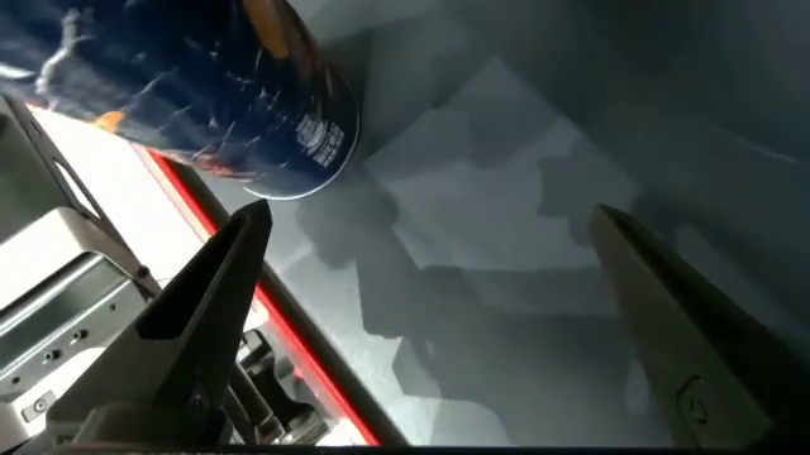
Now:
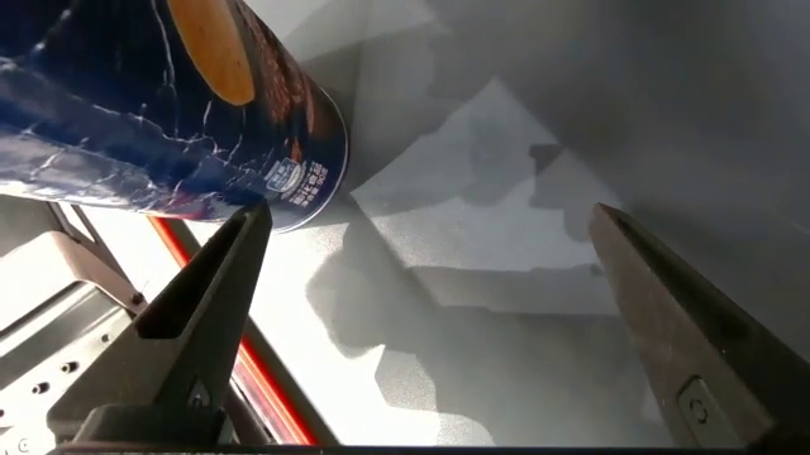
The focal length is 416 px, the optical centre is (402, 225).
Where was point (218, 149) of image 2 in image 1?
[264, 93]
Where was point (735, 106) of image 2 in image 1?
[713, 81]
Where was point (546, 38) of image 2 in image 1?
[541, 22]
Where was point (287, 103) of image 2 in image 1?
[311, 66]
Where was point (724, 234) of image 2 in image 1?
[705, 194]
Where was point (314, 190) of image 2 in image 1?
[333, 151]
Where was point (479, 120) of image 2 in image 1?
[481, 95]
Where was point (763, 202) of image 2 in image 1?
[740, 166]
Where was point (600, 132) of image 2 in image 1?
[592, 104]
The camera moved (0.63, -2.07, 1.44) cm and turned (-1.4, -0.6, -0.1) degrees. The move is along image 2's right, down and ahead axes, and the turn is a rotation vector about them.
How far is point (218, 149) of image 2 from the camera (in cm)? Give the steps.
In image 1: (264, 93)
Lens distortion: small
Without the rotation = (264, 93) rotated by (1.4, 0.6, 0.1) degrees = (268, 82)
Shift in y = 82 − 149 = -67 px
Pixels from centre = 82 − 225 = -143 px
Depth = (focal length × move down − pixels from centre × move ahead) ÷ shift = (416 × (-2.07) − (-143) × 1.44) ÷ (-67) = (-861.12 − (-205.92)) ÷ (-67) = -655.2 ÷ (-67) = 9.8 cm
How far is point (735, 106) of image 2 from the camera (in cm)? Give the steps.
In image 1: (713, 81)
Lens distortion: small
Without the rotation = (713, 81) rotated by (1.4, 0.6, 0.1) degrees = (723, 69)
Shift in y = 69 − 106 = -37 px
Pixels from centre = 69 − 225 = -156 px
Depth = (focal length × move down − pixels from centre × move ahead) ÷ shift = (416 × (-2.07) − (-156) × 1.44) ÷ (-37) = (-861.12 − (-224.64)) ÷ (-37) = -636.48 ÷ (-37) = 17.2 cm
